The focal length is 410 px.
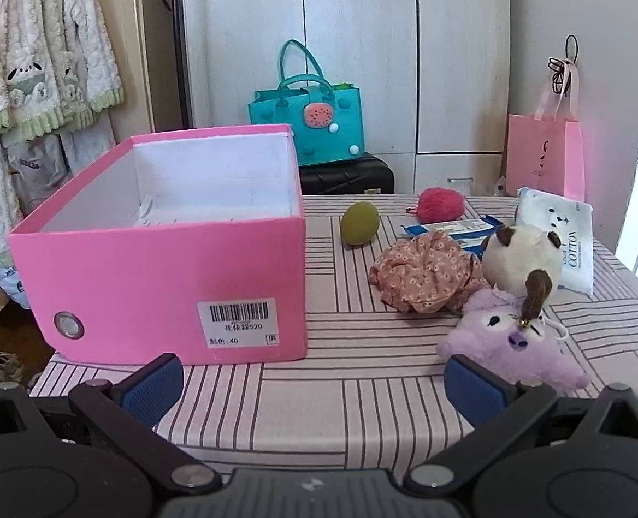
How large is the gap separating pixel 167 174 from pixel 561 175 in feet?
3.037

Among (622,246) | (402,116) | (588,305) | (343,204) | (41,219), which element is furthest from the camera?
(402,116)

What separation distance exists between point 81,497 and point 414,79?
52.74 inches

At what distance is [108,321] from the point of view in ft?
0.825

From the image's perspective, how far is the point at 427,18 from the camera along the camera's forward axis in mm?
1094

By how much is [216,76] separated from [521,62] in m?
1.006

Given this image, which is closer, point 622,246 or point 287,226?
point 287,226

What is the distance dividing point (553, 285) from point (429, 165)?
1.118 m

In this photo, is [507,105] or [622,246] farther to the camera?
[507,105]

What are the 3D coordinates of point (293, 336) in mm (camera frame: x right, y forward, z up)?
(-17, 271, -52)

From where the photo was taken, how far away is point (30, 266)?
226mm

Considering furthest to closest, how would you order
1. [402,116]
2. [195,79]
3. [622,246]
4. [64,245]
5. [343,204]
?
1. [402,116]
2. [195,79]
3. [622,246]
4. [343,204]
5. [64,245]

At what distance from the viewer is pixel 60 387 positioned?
24.6 centimetres

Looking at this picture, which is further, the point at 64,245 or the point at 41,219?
the point at 41,219

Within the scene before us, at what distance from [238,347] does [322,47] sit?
109.2 centimetres

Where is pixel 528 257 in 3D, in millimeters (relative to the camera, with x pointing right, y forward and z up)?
(166, 294, 2)

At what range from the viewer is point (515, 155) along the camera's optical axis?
1.124 m

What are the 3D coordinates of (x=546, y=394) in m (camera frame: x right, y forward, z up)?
(0.056, 0.086, -0.033)

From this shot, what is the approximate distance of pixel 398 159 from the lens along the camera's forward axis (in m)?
1.317

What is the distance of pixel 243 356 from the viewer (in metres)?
0.276

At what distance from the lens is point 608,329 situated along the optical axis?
0.969 feet

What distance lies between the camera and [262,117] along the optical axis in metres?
1.008

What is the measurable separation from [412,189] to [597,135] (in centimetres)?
67.8
